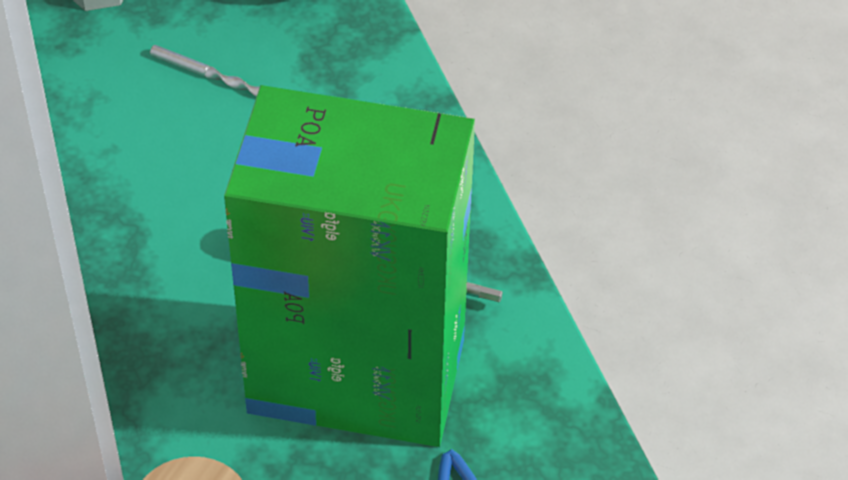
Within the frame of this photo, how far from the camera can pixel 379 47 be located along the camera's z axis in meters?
1.048

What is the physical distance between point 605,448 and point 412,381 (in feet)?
0.328

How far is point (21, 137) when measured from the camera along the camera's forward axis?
2.094 ft

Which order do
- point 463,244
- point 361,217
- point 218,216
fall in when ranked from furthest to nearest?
1. point 218,216
2. point 463,244
3. point 361,217

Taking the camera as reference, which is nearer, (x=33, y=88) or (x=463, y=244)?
(x=33, y=88)

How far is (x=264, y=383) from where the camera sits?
0.888 m

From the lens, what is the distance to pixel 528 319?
0.945 m

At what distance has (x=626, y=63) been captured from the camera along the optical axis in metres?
2.294

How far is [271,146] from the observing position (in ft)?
2.625

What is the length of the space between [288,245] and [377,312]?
51 millimetres

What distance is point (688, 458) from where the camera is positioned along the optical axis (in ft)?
6.494

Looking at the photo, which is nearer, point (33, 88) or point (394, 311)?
point (33, 88)

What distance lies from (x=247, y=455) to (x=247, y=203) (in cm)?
15.7

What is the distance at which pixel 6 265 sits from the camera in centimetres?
68.6

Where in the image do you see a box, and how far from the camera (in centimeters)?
[350, 262], 80.4 centimeters

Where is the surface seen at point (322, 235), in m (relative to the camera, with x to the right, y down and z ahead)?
(-0.040, -0.002, 0.794)

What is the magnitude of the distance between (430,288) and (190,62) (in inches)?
10.93

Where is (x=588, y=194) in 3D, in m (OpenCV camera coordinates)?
(0.177, -0.049, 2.178)
